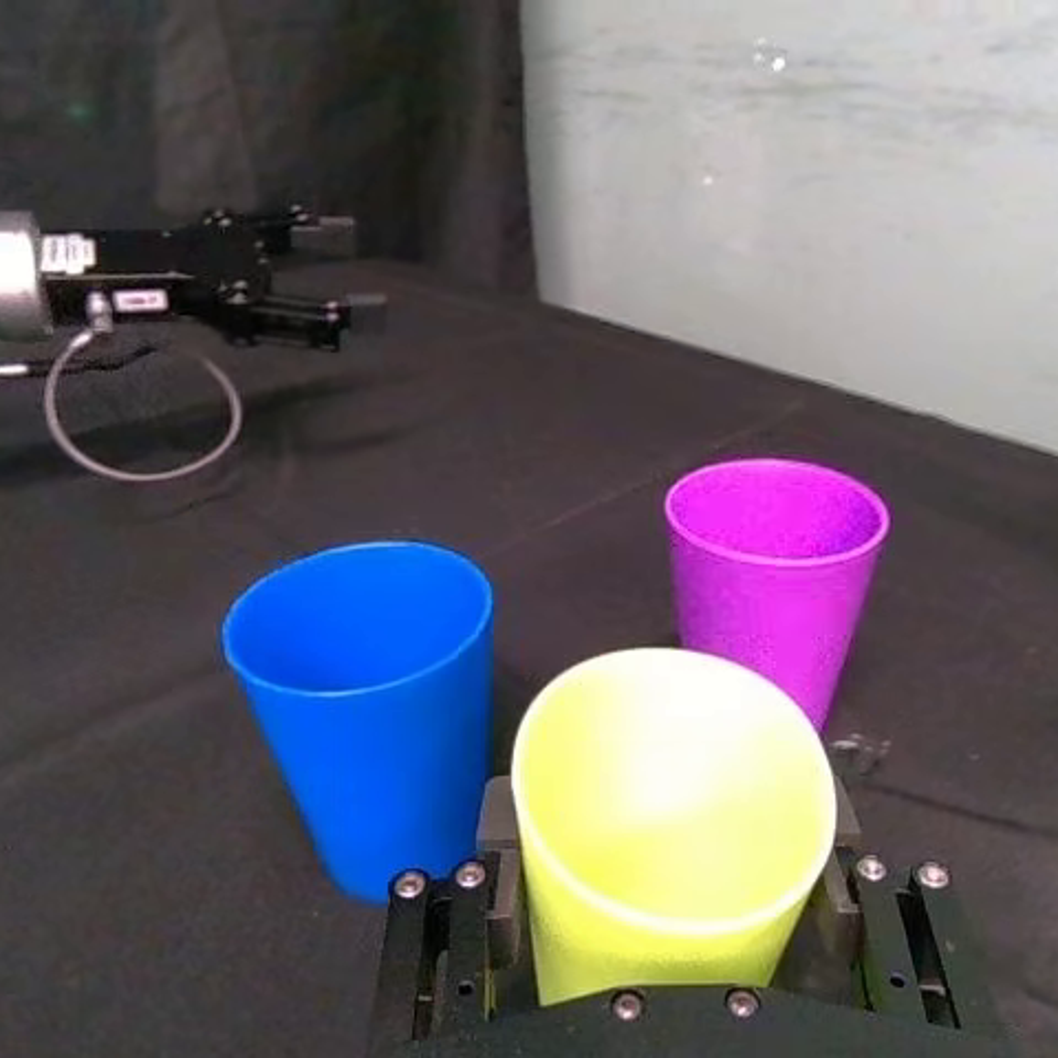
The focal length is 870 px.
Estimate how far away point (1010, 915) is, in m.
0.23
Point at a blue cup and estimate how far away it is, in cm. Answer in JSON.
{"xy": [362, 706], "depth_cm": 18.1}
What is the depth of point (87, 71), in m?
0.71
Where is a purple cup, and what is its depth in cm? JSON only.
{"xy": [774, 574], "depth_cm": 22.6}
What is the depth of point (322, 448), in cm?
48.9
